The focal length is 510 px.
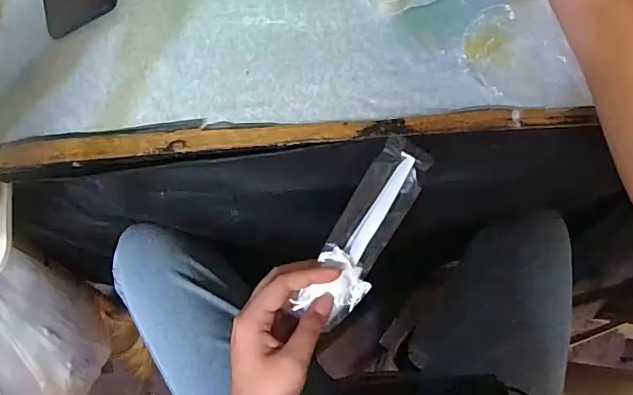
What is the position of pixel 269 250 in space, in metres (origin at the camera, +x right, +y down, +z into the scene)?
(-0.057, 0.063, 0.603)

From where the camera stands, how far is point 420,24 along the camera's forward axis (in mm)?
436

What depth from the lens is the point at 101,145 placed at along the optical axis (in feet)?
1.40

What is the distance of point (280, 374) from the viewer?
13.77 inches

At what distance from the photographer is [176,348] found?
52.0 cm

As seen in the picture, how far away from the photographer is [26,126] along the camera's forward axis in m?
0.43

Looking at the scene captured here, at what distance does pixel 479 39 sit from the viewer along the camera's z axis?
0.40 meters

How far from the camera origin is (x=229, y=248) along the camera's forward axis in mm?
622

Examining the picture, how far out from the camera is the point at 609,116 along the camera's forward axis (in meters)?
0.27

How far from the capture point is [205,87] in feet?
1.42

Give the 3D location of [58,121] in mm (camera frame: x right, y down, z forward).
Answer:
(-247, -66, 428)

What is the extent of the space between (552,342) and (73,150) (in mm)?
577

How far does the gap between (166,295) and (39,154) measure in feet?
0.66

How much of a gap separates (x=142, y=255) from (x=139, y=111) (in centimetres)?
19.5

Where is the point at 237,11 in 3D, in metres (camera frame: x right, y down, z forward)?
(-0.078, -0.172, 0.448)
